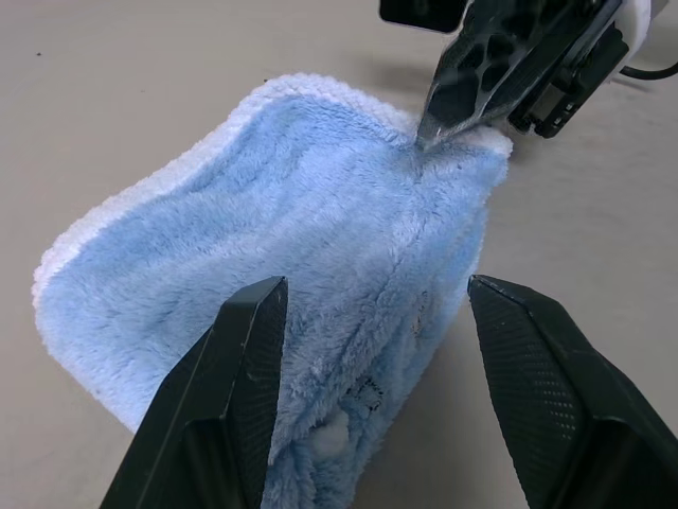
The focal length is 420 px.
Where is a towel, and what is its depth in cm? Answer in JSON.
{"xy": [318, 265], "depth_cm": 13.4}
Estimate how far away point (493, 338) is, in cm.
9.2
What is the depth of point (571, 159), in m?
0.22
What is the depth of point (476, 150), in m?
0.15
